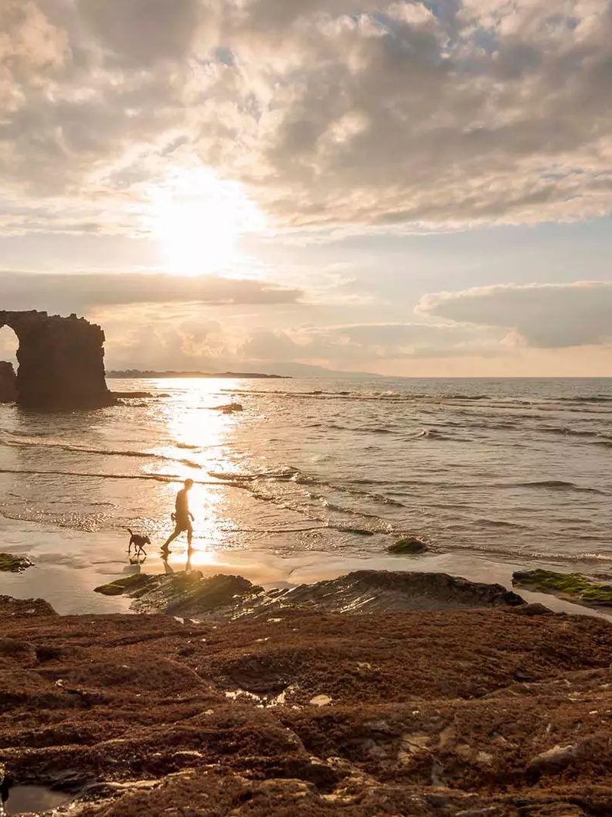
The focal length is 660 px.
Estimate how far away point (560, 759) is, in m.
3.93
